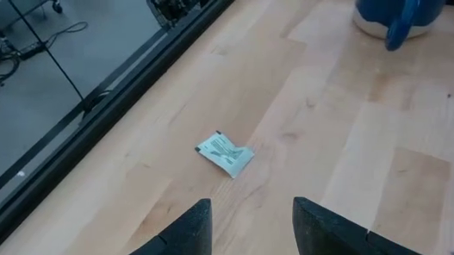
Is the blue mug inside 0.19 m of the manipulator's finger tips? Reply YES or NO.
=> NO
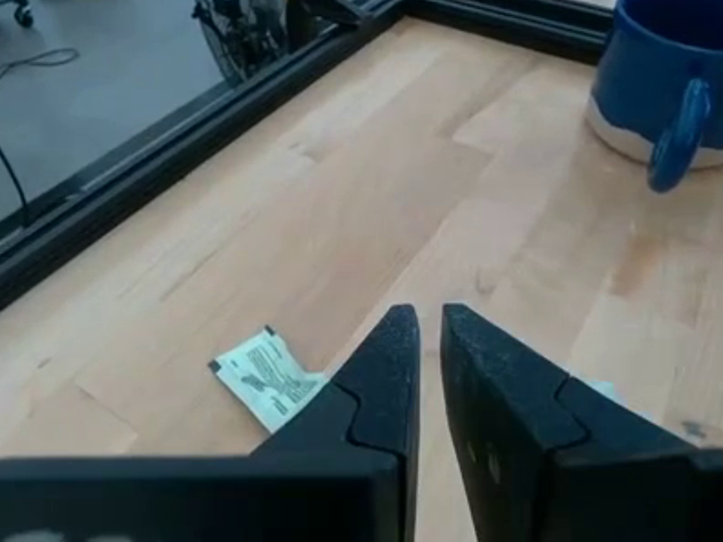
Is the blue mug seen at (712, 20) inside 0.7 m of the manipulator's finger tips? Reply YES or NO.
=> YES
